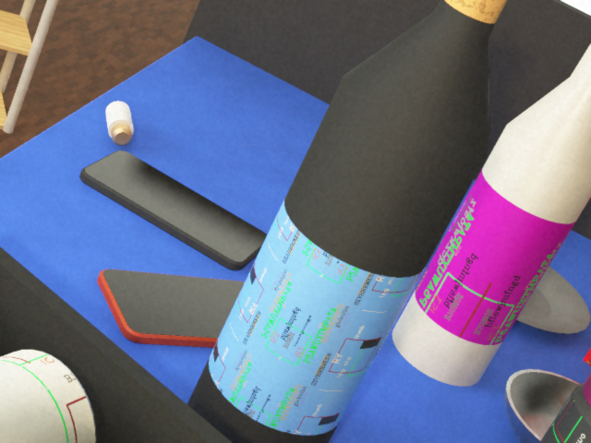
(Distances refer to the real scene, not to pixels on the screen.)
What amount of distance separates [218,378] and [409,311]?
243 millimetres

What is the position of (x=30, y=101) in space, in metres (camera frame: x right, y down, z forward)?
(-0.531, -0.239, 2.409)

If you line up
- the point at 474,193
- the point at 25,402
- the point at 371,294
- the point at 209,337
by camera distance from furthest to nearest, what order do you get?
the point at 474,193, the point at 209,337, the point at 371,294, the point at 25,402

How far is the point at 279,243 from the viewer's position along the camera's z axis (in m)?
0.662

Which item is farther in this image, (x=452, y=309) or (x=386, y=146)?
(x=452, y=309)

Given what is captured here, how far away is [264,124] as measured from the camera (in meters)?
1.174

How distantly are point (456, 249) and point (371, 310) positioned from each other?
0.732ft

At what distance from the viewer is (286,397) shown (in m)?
0.678

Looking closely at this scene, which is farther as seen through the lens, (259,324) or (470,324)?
(470,324)

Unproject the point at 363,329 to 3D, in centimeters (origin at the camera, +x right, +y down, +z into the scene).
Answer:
(3.7, 5.9, 66.2)

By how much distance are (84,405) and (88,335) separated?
0.051m

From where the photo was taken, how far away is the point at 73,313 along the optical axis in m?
0.641

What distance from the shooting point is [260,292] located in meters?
0.672

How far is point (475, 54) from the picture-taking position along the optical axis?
0.612 meters

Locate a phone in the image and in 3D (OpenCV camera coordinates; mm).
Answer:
(175, 209), at (-93, -10, 934)

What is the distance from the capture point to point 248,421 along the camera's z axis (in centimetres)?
68.9

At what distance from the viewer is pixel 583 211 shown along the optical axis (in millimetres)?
1264

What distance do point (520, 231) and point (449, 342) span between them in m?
0.103
